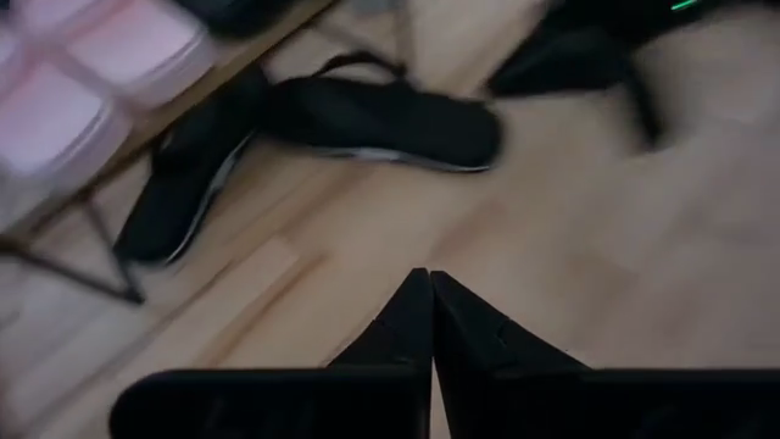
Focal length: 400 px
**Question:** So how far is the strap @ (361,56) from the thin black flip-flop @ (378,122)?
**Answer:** About 0.139 metres apart.

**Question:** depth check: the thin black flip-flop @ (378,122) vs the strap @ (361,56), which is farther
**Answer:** That would be the strap.

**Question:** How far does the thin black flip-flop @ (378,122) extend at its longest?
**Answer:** Around 0.270 metres long.

